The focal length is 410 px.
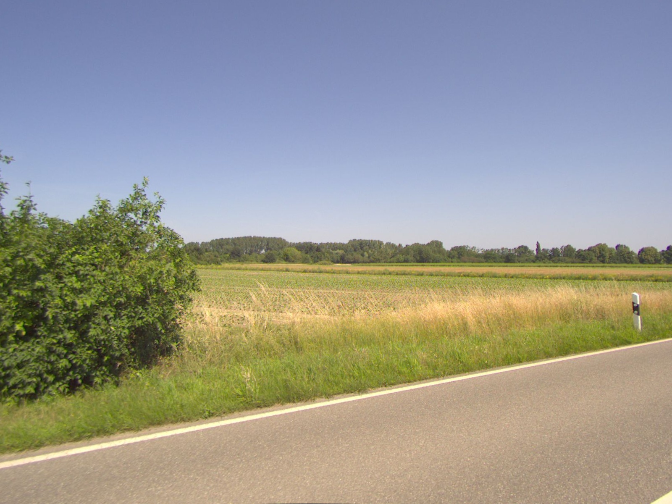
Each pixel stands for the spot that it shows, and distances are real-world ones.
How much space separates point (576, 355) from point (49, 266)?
8069mm

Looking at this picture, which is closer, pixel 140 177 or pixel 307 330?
pixel 140 177

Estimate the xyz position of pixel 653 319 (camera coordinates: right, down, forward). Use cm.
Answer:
(752, 154, 1027)

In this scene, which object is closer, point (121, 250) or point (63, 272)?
point (63, 272)

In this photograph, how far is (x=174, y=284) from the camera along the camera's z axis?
630cm

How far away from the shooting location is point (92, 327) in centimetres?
503

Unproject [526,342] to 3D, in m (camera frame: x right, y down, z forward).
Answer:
(3.38, 1.54, 7.55)

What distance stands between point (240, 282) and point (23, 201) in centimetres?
4840

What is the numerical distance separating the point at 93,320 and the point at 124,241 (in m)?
1.72

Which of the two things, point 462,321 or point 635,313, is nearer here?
point 462,321

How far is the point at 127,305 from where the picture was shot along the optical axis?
519cm

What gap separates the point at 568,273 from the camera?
79.0 metres

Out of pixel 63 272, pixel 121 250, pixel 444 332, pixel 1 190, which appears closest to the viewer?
pixel 1 190

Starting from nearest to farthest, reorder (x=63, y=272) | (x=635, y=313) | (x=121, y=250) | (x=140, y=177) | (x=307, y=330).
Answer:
(x=63, y=272), (x=121, y=250), (x=140, y=177), (x=307, y=330), (x=635, y=313)

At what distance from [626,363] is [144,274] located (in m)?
7.28

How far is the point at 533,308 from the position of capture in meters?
10.5

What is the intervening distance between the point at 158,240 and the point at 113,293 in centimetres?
101

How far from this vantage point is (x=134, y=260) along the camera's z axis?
5.85m

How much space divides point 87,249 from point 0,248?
3.28ft

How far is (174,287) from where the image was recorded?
6546mm

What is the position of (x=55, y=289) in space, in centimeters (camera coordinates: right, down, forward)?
(-325, 41, 461)

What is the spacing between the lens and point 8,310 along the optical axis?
4.32 meters

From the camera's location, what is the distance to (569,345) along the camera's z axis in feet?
25.8
